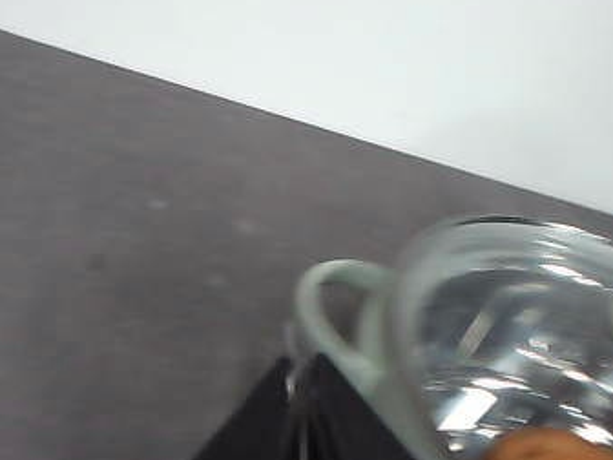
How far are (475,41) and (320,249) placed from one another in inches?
10.60

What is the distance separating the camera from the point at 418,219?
719 mm

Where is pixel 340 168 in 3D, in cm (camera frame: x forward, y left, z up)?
(74.5, -3.1, 5.5)

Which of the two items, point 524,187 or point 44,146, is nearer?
point 44,146

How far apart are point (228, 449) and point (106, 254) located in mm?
451

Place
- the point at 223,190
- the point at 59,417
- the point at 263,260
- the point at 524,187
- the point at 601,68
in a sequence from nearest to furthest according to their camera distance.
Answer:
the point at 59,417
the point at 263,260
the point at 223,190
the point at 601,68
the point at 524,187

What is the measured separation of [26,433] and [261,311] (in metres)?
0.177

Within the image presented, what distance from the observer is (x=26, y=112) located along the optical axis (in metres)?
0.639

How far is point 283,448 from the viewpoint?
0.320 feet

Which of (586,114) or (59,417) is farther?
(586,114)

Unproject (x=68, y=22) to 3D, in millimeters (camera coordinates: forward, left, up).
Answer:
(726, 210, 183)

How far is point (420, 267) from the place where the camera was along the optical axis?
1.220 ft

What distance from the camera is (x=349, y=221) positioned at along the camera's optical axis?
0.674 metres

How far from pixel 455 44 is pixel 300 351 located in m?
0.482

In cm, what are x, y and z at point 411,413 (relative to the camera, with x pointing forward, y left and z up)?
(30.6, -3.8, -6.7)

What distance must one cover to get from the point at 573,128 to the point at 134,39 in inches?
16.96

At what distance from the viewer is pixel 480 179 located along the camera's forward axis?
0.832 m

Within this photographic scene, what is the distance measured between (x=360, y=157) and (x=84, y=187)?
288 millimetres

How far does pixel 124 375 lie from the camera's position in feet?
1.487

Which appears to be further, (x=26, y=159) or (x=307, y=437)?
(x=26, y=159)

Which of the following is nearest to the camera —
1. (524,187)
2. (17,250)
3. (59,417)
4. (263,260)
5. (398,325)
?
(398,325)

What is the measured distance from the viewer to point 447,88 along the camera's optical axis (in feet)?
2.557

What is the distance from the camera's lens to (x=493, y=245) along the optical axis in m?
0.425
